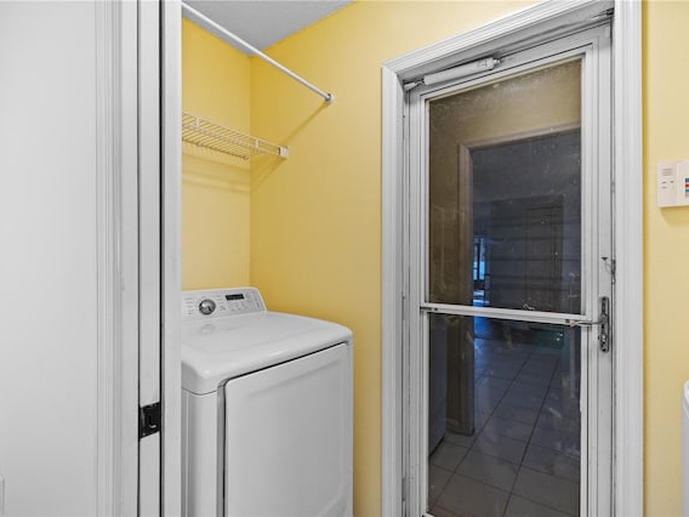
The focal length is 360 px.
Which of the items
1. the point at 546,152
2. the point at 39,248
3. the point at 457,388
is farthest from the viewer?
the point at 457,388

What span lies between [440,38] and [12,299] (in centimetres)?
174

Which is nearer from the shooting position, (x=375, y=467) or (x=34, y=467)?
(x=34, y=467)

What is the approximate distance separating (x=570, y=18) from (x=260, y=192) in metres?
1.61

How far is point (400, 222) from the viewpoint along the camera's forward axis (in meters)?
1.62

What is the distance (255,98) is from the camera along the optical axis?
214 cm

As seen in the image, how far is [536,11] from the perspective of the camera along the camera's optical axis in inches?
48.6

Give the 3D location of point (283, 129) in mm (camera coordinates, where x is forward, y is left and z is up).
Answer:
(2004, 336, 715)

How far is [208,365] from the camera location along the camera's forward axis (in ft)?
3.52

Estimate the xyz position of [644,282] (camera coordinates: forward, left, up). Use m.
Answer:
(1.06, -0.91, -0.07)

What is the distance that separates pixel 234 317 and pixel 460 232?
1151 mm

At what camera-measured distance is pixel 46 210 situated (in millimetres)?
923

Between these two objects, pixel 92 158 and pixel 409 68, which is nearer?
pixel 92 158

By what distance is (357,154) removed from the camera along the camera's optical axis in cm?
171

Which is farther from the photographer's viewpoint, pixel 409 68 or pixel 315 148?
pixel 315 148

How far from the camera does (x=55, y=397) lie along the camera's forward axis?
89 cm

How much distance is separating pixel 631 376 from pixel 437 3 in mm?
1546

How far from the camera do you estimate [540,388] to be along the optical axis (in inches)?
53.8

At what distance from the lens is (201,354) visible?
1154mm

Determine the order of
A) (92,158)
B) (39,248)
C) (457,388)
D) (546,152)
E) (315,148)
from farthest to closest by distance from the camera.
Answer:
(315,148)
(457,388)
(546,152)
(39,248)
(92,158)

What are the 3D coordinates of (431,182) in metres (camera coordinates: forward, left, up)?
(1.63, -0.40, 0.35)

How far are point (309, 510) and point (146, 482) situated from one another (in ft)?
2.66

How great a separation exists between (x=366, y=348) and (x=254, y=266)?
884mm
